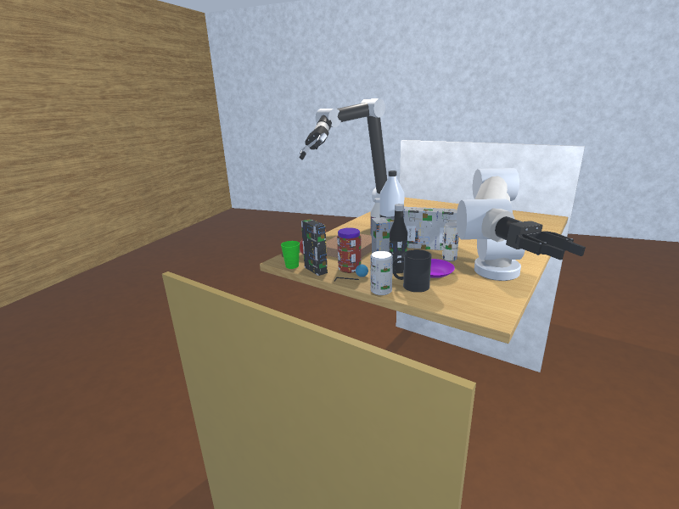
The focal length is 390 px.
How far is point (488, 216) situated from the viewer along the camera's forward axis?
1.002 metres

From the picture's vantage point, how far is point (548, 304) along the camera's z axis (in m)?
2.032

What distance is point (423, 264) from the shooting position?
3.790 feet

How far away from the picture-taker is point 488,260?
127.2 cm

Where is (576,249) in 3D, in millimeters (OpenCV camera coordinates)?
(524, -10, 859)

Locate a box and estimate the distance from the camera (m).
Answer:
(427, 226), 1.484 m

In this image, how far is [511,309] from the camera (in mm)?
1080

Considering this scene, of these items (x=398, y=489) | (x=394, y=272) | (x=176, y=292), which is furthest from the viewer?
(x=394, y=272)

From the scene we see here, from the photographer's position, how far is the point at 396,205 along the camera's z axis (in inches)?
49.37

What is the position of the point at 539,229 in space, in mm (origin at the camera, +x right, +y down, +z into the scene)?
(482, -60, 938)

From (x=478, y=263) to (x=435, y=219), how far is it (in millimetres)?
257

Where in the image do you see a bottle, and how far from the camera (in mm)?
(398, 237), 1273 mm

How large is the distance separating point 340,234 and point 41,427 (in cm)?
185.6

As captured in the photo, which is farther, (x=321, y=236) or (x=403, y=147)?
(x=403, y=147)

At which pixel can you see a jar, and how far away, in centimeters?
[349,249], 129.8 centimeters

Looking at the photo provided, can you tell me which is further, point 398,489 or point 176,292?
point 176,292

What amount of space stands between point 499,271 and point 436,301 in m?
0.260

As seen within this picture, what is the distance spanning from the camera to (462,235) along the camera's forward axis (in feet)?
3.460

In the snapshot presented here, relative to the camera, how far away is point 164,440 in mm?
1824

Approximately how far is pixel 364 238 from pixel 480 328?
2.148 feet

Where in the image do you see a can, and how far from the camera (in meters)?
(381, 272), 1.146 meters
